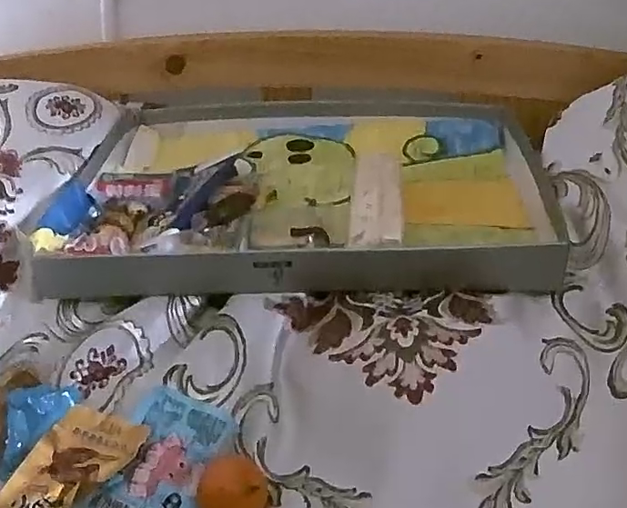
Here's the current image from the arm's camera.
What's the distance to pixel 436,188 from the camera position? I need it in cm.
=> Pixel 436,188 sits about 54.1 centimetres away.
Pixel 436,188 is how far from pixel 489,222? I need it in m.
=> Approximately 0.066 metres.
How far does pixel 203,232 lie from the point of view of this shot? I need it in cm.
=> I'd estimate 44.9 centimetres.
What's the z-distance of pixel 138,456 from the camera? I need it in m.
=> Roughly 0.340 metres from the viewpoint.
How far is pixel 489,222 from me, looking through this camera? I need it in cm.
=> It's about 49.0 centimetres away.
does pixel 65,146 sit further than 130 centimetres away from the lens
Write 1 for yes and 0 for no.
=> 0
